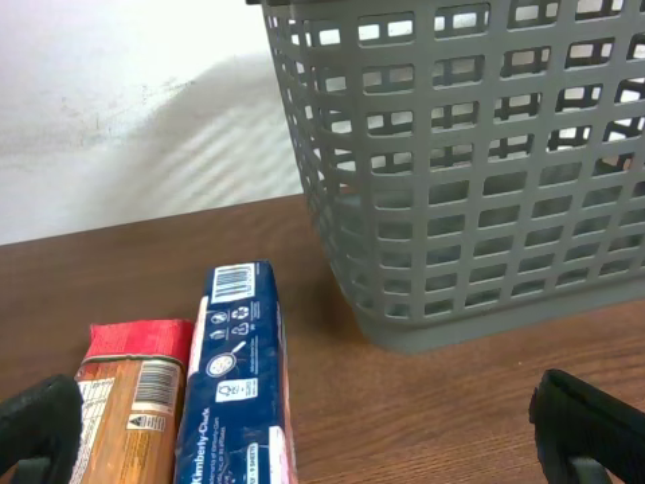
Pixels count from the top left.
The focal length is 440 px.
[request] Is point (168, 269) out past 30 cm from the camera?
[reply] yes
